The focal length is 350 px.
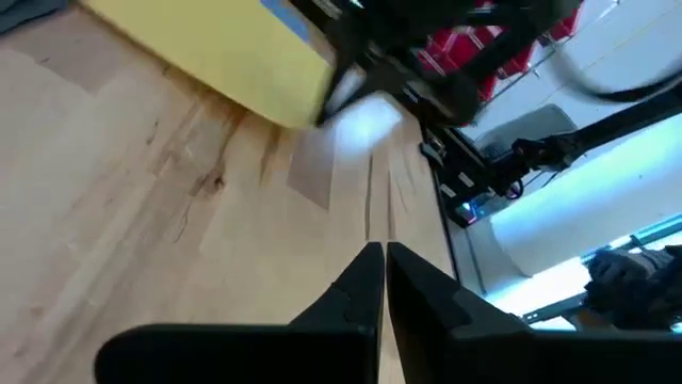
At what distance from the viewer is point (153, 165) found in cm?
19.8

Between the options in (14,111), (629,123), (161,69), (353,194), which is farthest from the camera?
(629,123)

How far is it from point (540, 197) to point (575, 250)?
41.6cm

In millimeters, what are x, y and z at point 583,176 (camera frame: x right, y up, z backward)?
(1625, 129, -2325)

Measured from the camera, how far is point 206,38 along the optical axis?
29.5cm

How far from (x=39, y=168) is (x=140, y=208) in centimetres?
4.4

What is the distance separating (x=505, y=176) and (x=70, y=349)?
69.9 centimetres

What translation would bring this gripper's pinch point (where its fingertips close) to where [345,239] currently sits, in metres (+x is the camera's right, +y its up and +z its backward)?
(-0.009, -0.017, -0.177)

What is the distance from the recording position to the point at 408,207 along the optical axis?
0.399 metres

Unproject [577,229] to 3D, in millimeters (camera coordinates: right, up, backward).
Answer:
(1565, -231, -2302)

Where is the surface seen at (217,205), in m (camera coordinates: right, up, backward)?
(-0.079, -0.006, -0.215)

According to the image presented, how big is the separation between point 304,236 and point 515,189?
571mm

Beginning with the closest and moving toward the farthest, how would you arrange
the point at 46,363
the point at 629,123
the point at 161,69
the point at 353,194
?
the point at 46,363, the point at 161,69, the point at 353,194, the point at 629,123

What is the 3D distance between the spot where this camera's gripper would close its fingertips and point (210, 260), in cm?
11.8

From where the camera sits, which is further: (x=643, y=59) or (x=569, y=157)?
(x=643, y=59)

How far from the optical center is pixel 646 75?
211.5 centimetres

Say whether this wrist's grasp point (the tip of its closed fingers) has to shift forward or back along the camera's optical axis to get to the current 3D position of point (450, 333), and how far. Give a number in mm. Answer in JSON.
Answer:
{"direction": "back", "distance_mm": 56}

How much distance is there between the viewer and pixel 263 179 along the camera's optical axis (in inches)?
10.09

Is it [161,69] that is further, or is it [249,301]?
[161,69]

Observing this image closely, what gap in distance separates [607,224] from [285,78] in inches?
102.40

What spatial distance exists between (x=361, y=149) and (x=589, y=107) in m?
2.521

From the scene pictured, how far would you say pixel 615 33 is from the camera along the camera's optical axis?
81.74 inches

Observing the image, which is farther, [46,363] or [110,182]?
[110,182]

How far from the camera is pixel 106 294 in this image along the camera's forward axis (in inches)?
5.78

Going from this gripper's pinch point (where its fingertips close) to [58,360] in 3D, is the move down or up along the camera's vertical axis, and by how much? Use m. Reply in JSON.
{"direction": "down", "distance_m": 0.041}

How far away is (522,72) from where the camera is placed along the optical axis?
7.474 ft

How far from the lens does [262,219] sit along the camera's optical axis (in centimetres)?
23.4
